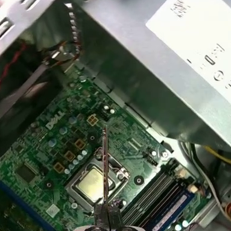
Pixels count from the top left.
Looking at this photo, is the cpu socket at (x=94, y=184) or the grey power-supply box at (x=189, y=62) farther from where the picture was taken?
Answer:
cpu socket
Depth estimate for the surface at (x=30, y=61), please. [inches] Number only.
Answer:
5.5
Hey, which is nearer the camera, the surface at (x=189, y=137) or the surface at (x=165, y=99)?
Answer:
surface at (x=165, y=99)
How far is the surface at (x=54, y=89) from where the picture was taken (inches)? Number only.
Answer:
8.4
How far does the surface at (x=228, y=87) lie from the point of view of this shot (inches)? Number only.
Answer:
5.9
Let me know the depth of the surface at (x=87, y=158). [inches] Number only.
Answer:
10.9
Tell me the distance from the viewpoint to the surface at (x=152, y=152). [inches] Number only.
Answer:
11.4
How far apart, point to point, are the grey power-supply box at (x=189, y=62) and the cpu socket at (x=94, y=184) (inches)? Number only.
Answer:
7.1
